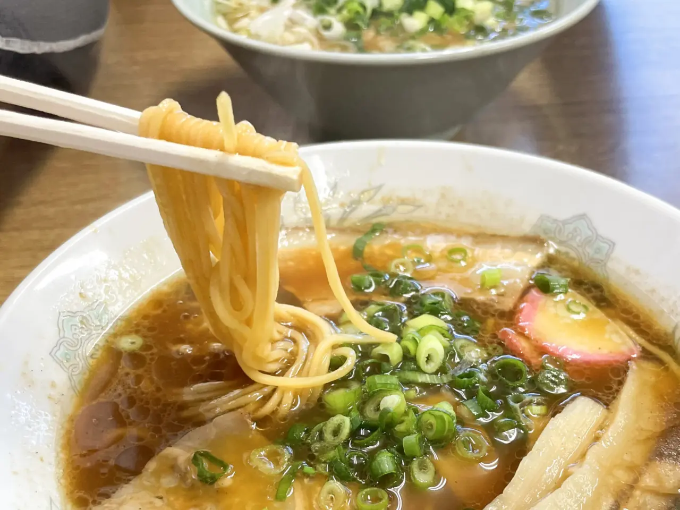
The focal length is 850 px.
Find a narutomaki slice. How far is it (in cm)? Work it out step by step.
Pixel: (572, 330)
Edges: (519, 306), (635, 356)
Span in pixels = sqrt((635 - 519)^2 + (356 - 306)^2) = 126 px
Real span: about 4.2 cm
Distance from the camera = focal length * real span / span in pixels = 850 * 4.2 / 126 = 28.3 cm
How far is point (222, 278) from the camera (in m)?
0.26
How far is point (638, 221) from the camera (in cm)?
28.6
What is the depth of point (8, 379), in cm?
24.5
